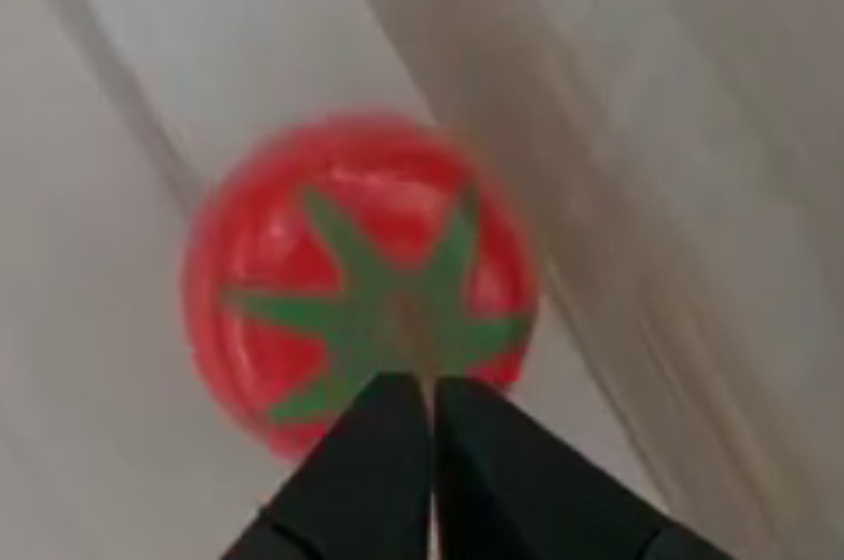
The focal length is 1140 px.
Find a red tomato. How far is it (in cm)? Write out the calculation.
Position in the image: (362, 281)
Edge pixels: (190, 330), (511, 219)
Size in pixels = sqrt((511 - 190)^2 + (330 - 219)^2) = 340 px
Physical size ≈ 4.9 cm
Depth = focal length * physical size / size in pixels = 1140 * 4.9 / 340 = 16.4 cm
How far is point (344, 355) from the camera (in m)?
0.16
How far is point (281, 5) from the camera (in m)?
0.20
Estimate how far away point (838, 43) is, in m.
0.20
